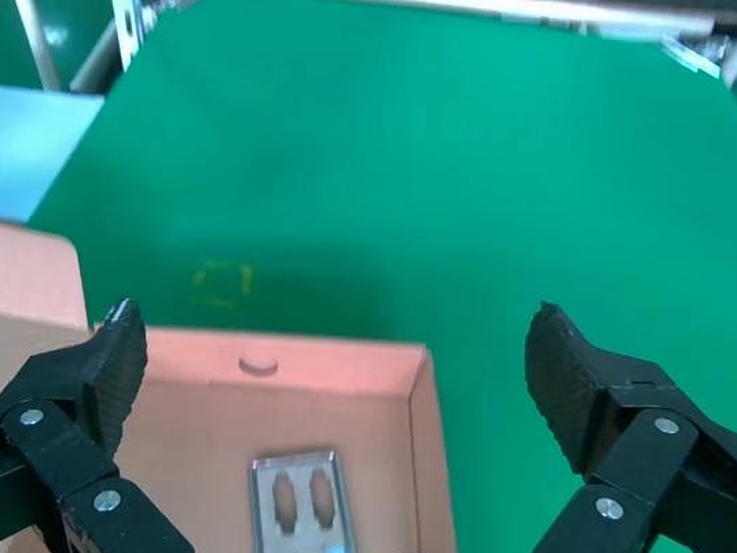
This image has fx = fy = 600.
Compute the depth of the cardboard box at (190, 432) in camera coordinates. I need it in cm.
Approximately 30.6 cm.
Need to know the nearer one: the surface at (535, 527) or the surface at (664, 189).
The surface at (535, 527).
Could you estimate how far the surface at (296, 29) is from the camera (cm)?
Approximately 59.9 cm.
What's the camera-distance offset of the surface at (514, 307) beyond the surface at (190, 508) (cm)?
Approximately 12.0 cm.
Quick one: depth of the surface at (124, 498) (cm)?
Approximately 8.2 cm.
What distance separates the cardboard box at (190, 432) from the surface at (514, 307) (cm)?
Approximately 22.1 cm.
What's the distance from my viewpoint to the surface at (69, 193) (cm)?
Approximately 41.0 cm.
